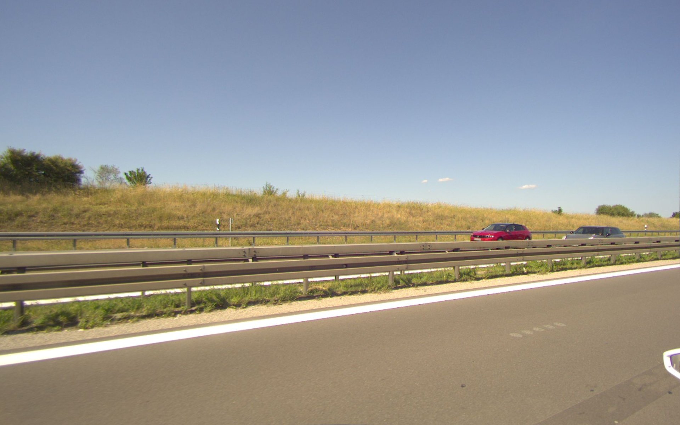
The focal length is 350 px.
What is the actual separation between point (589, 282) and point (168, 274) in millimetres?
8906

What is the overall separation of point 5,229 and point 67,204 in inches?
422

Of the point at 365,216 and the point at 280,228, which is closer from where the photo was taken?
the point at 280,228

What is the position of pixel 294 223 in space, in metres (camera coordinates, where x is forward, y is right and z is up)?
(24.18, -3.36, -0.58)

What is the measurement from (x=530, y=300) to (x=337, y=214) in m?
21.3

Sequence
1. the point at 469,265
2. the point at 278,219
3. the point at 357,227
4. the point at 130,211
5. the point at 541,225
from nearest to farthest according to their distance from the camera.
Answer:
the point at 469,265 < the point at 130,211 < the point at 278,219 < the point at 357,227 < the point at 541,225

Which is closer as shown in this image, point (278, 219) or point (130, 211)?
point (130, 211)

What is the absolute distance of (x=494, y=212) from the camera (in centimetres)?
3805

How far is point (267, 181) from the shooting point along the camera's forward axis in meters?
29.2

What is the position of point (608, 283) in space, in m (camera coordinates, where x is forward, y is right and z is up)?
(8.03, 6.13, -1.50)

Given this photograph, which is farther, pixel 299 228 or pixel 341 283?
pixel 299 228

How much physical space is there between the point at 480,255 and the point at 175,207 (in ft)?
61.9

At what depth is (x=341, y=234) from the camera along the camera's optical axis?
2445cm

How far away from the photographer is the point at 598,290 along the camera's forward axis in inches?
282

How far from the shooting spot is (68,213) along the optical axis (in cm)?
1829

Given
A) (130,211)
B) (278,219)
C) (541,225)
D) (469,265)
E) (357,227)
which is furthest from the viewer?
(541,225)

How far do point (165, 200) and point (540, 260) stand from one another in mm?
20599

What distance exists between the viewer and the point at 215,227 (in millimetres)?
21307

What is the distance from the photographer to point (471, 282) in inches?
314

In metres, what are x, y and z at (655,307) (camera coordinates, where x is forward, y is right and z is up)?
(5.95, 5.33, -1.51)

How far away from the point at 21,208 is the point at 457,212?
32.0 metres

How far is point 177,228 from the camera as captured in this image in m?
20.0

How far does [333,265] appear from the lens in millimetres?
6421
